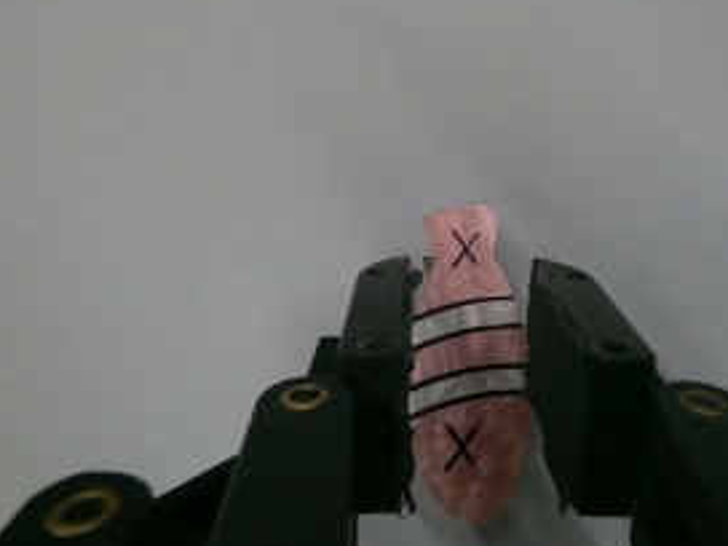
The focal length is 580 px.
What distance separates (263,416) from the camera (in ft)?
0.220

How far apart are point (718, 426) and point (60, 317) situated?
0.403ft

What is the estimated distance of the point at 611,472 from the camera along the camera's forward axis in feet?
0.231

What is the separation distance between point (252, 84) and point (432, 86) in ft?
0.147

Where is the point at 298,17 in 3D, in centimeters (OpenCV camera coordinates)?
(-1.7, -6.8, 15.5)

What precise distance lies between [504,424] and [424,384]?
1.3 centimetres

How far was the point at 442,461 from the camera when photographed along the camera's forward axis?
0.085 meters

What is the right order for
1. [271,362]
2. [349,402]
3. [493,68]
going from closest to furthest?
[349,402]
[271,362]
[493,68]

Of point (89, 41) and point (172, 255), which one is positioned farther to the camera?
point (89, 41)

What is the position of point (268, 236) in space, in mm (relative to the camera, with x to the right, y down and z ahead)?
(-20, -8, 130)

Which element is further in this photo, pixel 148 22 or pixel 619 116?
pixel 148 22

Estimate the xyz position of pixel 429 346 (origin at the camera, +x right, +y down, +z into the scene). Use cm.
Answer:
(1.0, 1.2, 9.1)

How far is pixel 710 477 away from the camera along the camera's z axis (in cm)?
5.4

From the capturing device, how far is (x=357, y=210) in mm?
130

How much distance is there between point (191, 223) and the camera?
0.437 feet

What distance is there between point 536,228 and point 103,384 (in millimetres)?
95

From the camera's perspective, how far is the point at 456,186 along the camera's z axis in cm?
12.9

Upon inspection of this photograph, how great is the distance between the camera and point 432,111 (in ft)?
0.452

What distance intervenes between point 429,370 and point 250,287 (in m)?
0.051

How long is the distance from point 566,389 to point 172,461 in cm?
7.6

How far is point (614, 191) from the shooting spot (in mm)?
124

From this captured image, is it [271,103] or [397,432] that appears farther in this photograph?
[271,103]

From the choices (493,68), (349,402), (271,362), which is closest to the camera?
(349,402)
